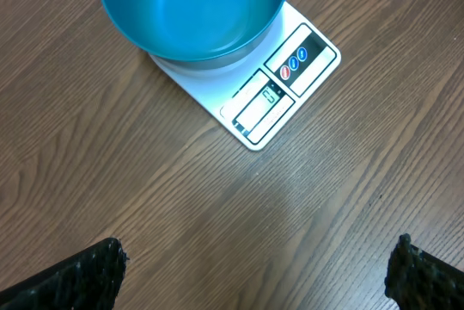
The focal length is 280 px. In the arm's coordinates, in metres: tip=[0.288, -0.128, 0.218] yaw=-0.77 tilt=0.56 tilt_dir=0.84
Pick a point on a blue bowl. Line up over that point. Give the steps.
Blue bowl: at (187, 30)
Spot straight below the gripper: (264, 206)
Gap right in the picture ~ -0.084 m
Gap up in the picture ~ 0.190 m
Picture right, in the arm's axes = (cos(yaw), sin(yaw)) = (cos(-0.77), sin(-0.77)) = (0.718, -0.696)
Picture up, in the arm's axes = (-sin(yaw), cos(yaw)) = (0.696, 0.718)
Move = gap right * picture right + gap up * picture up = -0.084 * (0.718, -0.696) + 0.190 * (0.696, 0.718) = (0.072, 0.195) m
Goal = tip + move = (0.288, -0.128) + (0.072, 0.195) = (0.360, 0.067) m
Distance to move = sqrt(0.072**2 + 0.195**2) = 0.208 m
Lined up to begin with (within 0.02 m)? 0.208 >= 0.02, so no
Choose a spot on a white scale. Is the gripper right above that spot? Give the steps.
White scale: at (253, 93)
Spot straight below the gripper: (264, 206)
Gap right in the picture ~ -0.014 m
Gap up in the picture ~ 0.125 m
Picture right, in the arm's axes = (cos(yaw), sin(yaw)) = (cos(-0.77), sin(-0.77)) = (0.718, -0.696)
Picture up, in the arm's axes = (-sin(yaw), cos(yaw)) = (0.696, 0.718)
Move = gap right * picture right + gap up * picture up = -0.014 * (0.718, -0.696) + 0.125 * (0.696, 0.718) = (0.077, 0.099) m
Goal = tip + move = (0.288, -0.128) + (0.077, 0.099) = (0.365, -0.029) m
Distance to move = sqrt(0.077**2 + 0.099**2) = 0.125 m
Lined up (within 0.02 m)? 0.125 >= 0.02, so no
